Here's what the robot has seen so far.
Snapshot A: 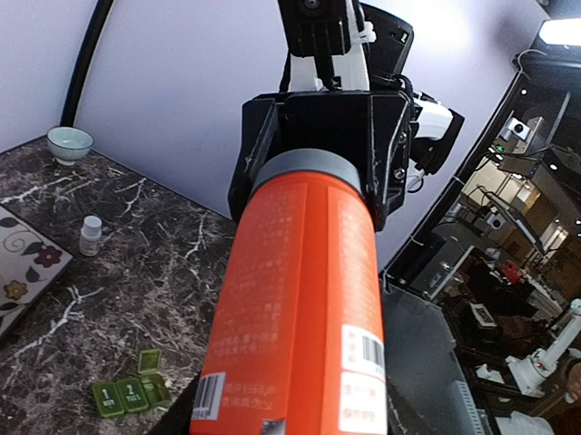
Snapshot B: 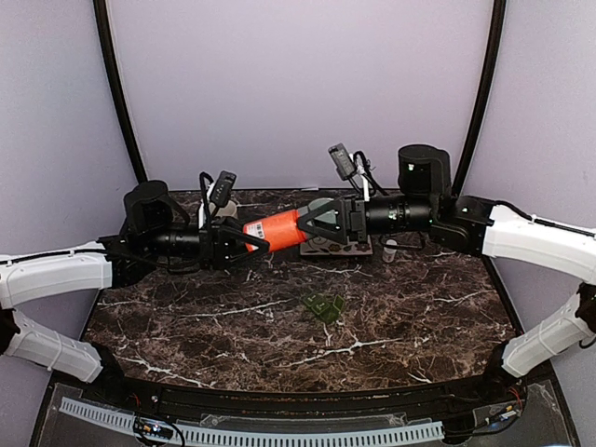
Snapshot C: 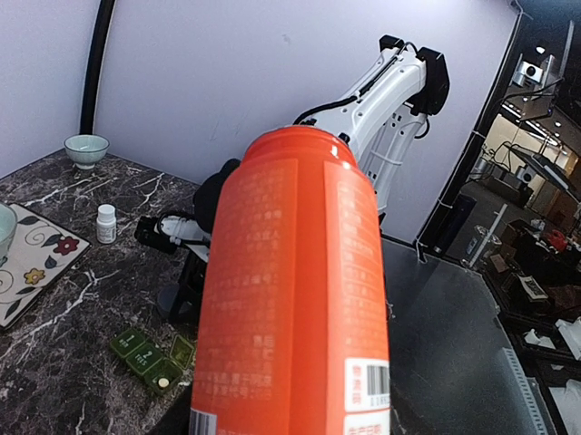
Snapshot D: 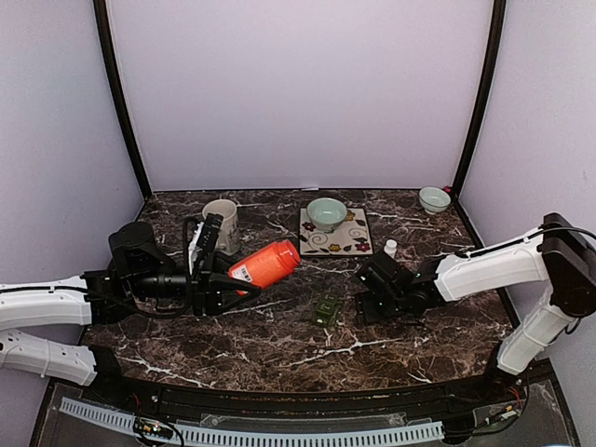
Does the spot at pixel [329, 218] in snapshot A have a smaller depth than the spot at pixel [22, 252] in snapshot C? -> yes
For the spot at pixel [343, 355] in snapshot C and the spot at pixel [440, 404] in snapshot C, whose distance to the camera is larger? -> spot at pixel [440, 404] in snapshot C
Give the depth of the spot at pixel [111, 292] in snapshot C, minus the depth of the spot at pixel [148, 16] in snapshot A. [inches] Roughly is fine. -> -8
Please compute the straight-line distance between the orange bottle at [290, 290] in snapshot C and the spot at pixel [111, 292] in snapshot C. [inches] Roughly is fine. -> 16
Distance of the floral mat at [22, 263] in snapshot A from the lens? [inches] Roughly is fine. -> 13
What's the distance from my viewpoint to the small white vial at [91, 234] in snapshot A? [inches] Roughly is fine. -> 16
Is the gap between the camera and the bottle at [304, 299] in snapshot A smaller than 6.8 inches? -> yes
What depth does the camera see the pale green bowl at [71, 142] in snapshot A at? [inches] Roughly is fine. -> 23
